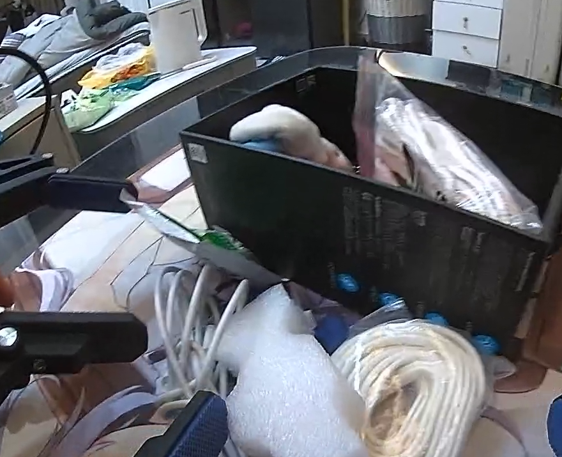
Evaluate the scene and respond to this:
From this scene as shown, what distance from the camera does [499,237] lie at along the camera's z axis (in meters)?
0.103

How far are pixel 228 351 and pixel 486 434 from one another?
0.337 ft

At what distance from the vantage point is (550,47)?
1327 millimetres

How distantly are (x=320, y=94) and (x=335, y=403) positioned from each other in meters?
0.214

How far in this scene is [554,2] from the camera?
119.6 centimetres

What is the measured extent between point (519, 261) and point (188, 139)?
0.159 meters

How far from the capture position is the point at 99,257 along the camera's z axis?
0.255 m

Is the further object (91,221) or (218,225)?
(91,221)

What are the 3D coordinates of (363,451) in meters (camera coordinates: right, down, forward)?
(0.019, 0.057, 0.088)

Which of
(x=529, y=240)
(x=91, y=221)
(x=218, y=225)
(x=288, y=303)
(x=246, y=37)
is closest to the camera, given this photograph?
(x=529, y=240)

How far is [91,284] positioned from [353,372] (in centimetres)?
18.3

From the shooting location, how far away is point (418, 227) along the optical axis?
0.124 meters

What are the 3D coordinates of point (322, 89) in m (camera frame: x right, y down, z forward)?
(0.024, -0.096, 0.258)

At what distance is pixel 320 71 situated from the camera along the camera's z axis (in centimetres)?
25.2

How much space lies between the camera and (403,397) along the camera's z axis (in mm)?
125

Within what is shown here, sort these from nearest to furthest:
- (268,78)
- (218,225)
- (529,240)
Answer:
(529,240) → (218,225) → (268,78)

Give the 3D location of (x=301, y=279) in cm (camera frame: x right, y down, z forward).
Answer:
(1.0, 2.5, 19.3)

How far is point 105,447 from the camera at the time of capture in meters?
0.144

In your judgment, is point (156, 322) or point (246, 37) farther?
point (246, 37)

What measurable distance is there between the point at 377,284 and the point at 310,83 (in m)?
0.158

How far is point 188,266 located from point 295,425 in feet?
0.457

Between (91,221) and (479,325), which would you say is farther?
(91,221)

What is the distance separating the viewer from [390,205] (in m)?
0.127
